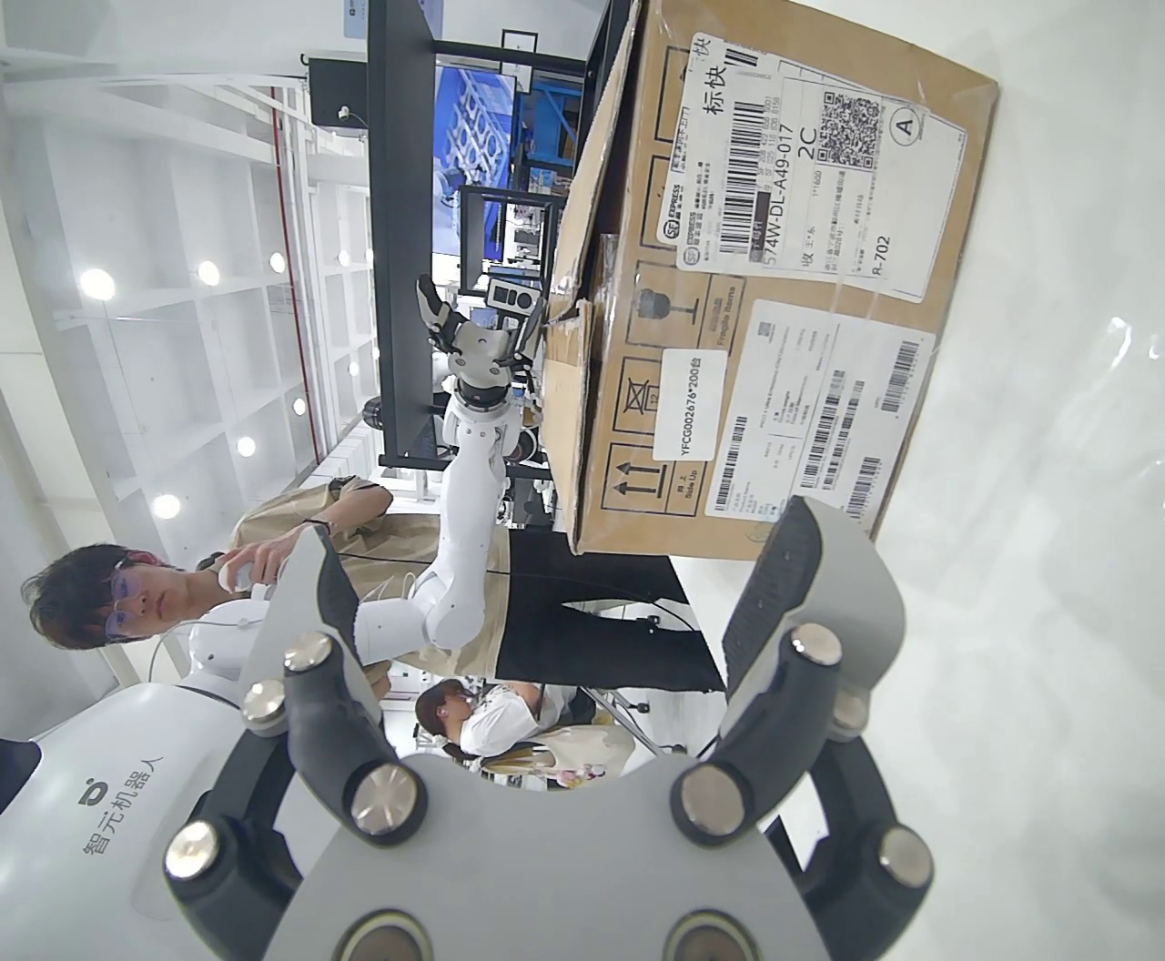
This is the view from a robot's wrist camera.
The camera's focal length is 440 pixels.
Query: What gripper opening do I need for the white printed label at <685, 415>?
Result: Approx. 2.9 cm
Query: Distance of the white printed label at <685, 415> from the lens?
Result: Approx. 20.3 cm
Query: Give me a length estimate for the white printed label at <685, 415>.
Result: Approx. 5.2 cm
Query: what is distance between the white printed label at <685, 415> and the box at <746, 351>
Result: Approx. 3.9 cm
